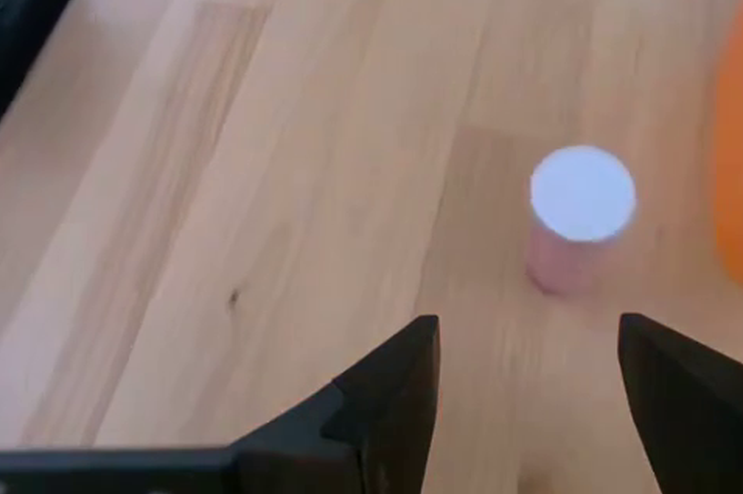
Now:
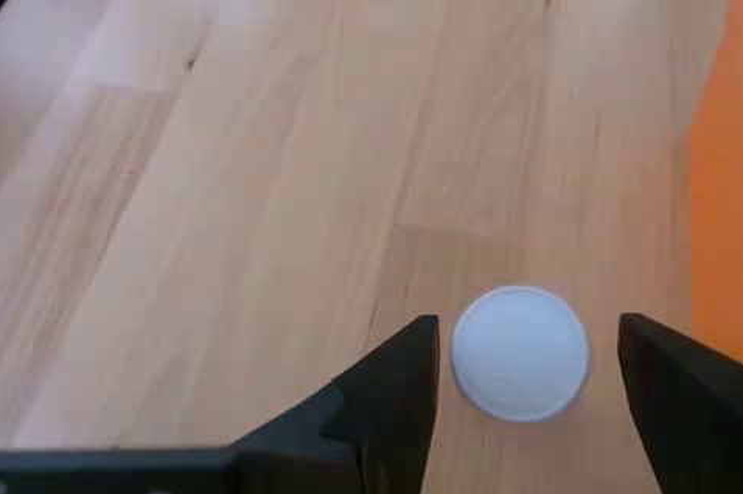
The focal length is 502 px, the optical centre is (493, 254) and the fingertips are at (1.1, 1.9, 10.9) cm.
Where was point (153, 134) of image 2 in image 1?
[250, 43]
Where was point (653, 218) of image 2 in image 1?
[685, 135]
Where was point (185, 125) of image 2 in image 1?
[278, 36]
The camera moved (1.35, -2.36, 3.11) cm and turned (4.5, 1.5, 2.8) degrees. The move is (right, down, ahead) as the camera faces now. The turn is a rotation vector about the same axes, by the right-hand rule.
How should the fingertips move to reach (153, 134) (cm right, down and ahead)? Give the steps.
Same point in image 1: (250, 43)
Lens distortion: small
Without the rotation = (250, 43) rotated by (-4.5, -1.5, -2.8) degrees = (232, 98)
Disparity in x = 232 − 153 = 79 px
Pixels from centre = 232 − 493 = -261 px
Depth = (focal length × move right − pixels from centre × move ahead) / disparity = (502 × 1.35 − (-261) × 3.11) / 79 = (677.7 − (-811.71)) / 79 = 1489.41 / 79 = 18.9 cm
Right of the camera ≈ -13.0 cm
Down from the camera ≈ -4.6 cm
From the fingertips = (right, down, depth) − fingertips = (-13.0, -4.6, 18.9) − (1.1, 1.9, 10.9) = (-14.1, -6.5, 8.0) cm
Between the fingers? no
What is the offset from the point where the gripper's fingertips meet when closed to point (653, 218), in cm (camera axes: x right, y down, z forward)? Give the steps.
Same point in image 1: (685, 135)
Lens distortion: small
Without the rotation = (685, 135) rotated by (-4.5, -1.5, -2.8) degrees = (662, 168)
Disparity in y = 168 − 218 = -50 px
Pixels from centre = 168 − 254 = -86 px
Depth = (focal length × move down − pixels from centre × move ahead) / disparity = (502 × (-2.36) − (-86) × 3.11) / (-50) = (-1184.72 − (-267.46)) / (-50) = -917.26 / (-50) = 18.3 cm
Right of the camera = (x − centre x) × depth / focal length = (653 − 493) × 18.3 / 502 = 5.8 cm
Down from the camera = (y − centre y) × depth / focal length = (218 − 254) × 18.3 / 502 = -1.3 cm
From the fingertips = (right, down, depth) − fingertips = (5.8, -1.3, 18.3) − (1.1, 1.9, 10.9) = (4.7, -3.2, 7.4) cm
Between the fingers? no
